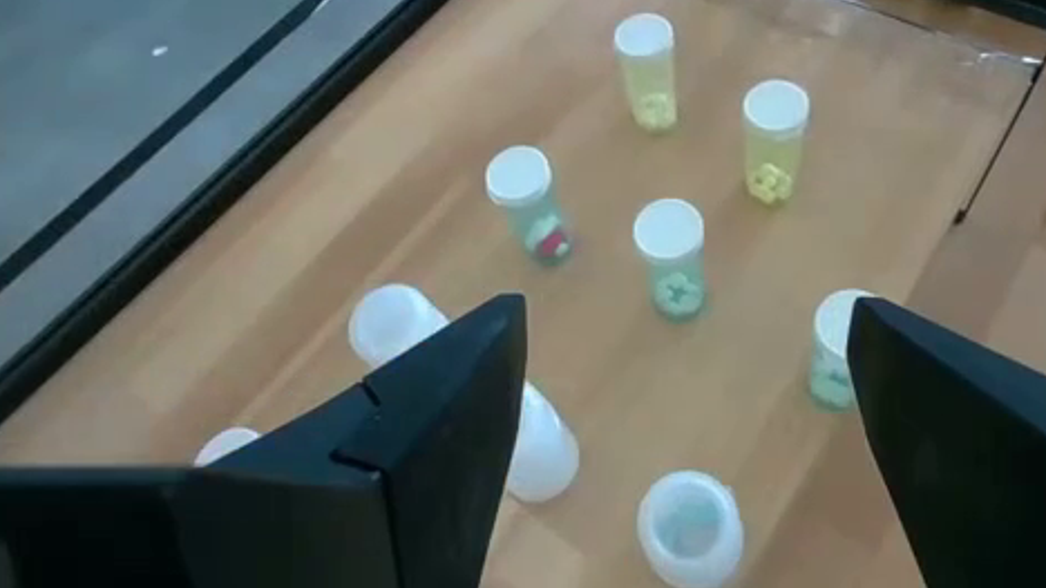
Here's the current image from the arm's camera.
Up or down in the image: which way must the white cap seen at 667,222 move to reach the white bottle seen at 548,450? Down.
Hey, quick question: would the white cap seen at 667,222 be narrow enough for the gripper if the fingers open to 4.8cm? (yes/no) Yes.
